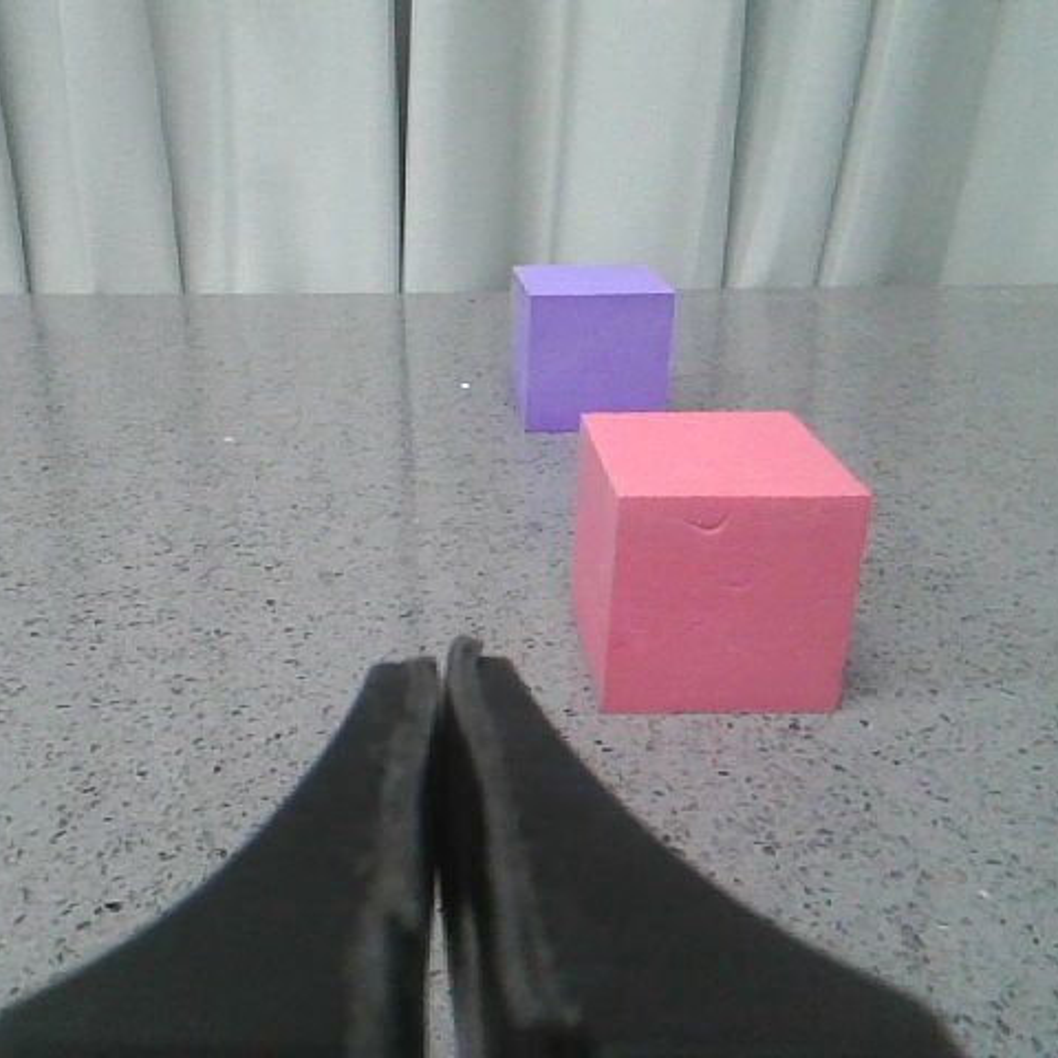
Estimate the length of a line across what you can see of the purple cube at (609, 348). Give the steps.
Real size: about 6.5 cm
Edges: (514, 348), (671, 348)
Size in the image = 671 - 514 = 157 px
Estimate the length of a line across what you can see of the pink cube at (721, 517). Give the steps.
Real size: about 8.0 cm
Edges: (721, 413), (721, 710)
Size in the image = 710 - 413 = 297 px
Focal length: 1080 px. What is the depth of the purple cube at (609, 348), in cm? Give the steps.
Depth = focal length * real size / size in the image = 1080 * 6.5 / 157 = 44.7 cm
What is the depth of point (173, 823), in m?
0.235
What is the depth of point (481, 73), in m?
0.667
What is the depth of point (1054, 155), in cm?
70.0
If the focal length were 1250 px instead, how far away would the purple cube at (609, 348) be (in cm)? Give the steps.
Depth = focal length * real size / size in the image = 1250 * 6.5 / 157 = 51.8 cm
